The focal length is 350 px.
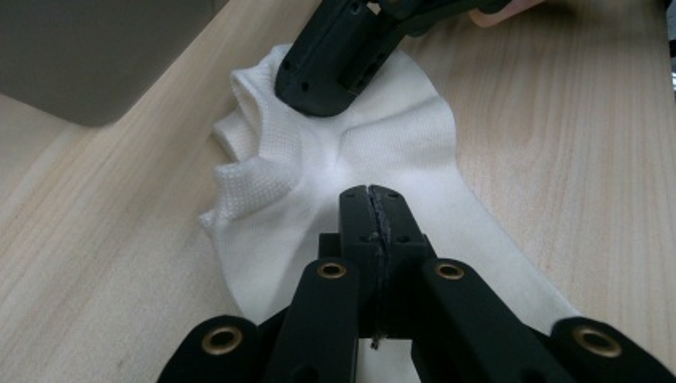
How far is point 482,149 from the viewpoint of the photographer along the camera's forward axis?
138mm

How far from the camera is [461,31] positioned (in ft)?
0.540

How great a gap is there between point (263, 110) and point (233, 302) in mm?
52

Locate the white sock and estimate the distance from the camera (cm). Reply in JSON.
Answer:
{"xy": [343, 160], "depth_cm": 10.8}

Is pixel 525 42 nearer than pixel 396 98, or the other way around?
pixel 396 98

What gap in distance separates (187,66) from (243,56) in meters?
0.022

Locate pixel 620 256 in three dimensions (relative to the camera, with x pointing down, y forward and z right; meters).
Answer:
(0.024, 0.126, 0.104)

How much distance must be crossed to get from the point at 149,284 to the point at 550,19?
0.215 meters

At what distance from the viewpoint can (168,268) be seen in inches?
4.16

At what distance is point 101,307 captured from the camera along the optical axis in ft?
0.326

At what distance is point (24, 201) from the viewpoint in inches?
4.27

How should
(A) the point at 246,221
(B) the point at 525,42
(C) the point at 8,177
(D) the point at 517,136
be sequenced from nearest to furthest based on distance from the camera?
(A) the point at 246,221 < (C) the point at 8,177 < (D) the point at 517,136 < (B) the point at 525,42

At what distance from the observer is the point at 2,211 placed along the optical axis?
0.107 meters

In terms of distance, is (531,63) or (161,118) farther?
(531,63)

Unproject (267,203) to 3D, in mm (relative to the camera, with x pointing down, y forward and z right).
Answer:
(3, 91, -19)

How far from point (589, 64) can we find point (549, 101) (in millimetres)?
37

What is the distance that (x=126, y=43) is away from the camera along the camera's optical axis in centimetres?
11.0

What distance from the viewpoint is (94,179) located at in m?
0.114
